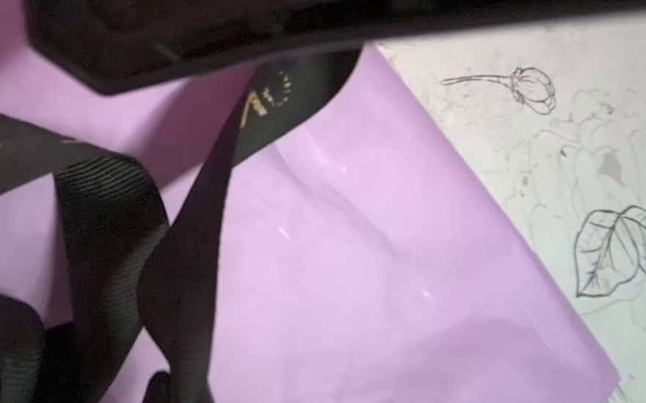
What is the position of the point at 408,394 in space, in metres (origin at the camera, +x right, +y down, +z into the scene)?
(0.019, 0.045, 0.146)

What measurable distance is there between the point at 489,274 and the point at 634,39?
0.164 meters

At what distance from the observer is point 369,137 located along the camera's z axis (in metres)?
0.151

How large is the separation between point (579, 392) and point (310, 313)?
84 millimetres

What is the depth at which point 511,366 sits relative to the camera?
16.4cm

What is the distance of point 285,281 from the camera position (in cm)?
13.4

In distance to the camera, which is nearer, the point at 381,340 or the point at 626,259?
the point at 381,340

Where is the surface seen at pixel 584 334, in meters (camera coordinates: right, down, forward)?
(0.073, 0.034, 0.182)

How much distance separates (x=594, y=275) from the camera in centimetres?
22.2

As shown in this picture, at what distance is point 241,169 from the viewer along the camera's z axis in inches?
5.10

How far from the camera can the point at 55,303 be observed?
107 millimetres

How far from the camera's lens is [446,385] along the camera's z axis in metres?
0.152

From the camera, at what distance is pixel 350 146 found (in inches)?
5.80

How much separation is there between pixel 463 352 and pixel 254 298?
2.41 inches

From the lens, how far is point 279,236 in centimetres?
13.4

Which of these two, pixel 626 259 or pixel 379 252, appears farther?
pixel 626 259

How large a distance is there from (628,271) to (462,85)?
89 mm

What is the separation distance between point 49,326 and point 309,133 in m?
0.082

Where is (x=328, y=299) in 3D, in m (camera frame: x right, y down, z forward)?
(0.000, 0.023, 0.139)
